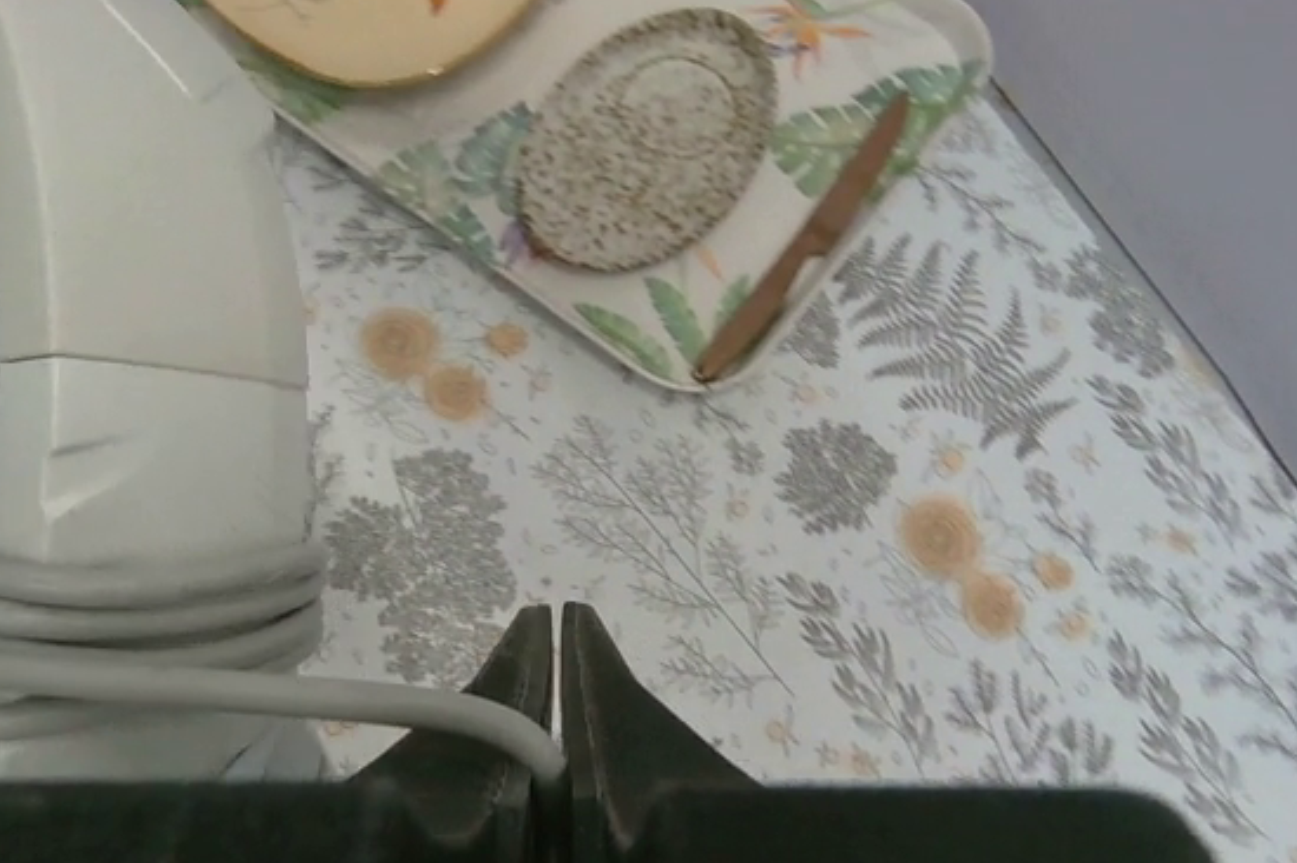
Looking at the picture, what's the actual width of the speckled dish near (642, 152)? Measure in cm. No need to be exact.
Looks like 12cm.
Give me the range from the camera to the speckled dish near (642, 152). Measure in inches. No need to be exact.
Estimated at 20in.
